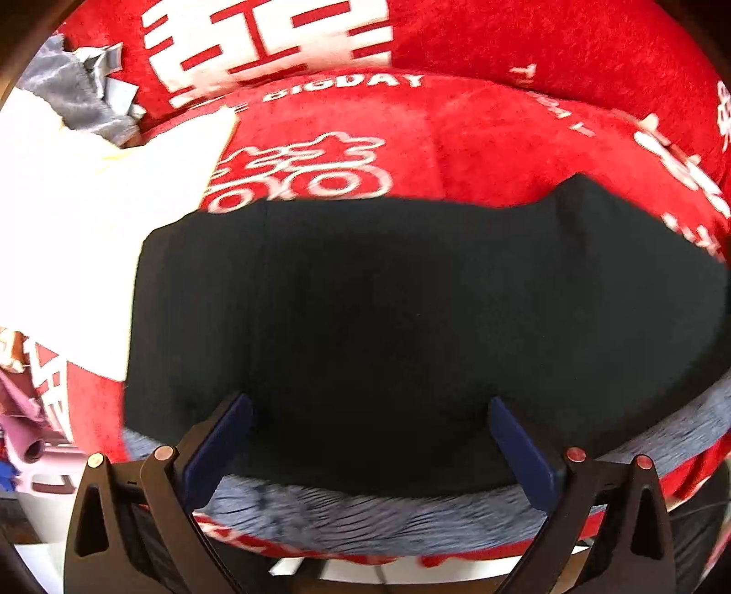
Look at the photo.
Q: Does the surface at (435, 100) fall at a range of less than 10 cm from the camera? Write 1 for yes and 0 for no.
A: 0
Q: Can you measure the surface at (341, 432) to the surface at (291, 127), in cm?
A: 26.8
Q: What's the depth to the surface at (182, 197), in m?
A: 0.195
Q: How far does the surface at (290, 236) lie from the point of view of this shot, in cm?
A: 13.9
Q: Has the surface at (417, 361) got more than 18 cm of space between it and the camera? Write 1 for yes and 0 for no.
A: 0
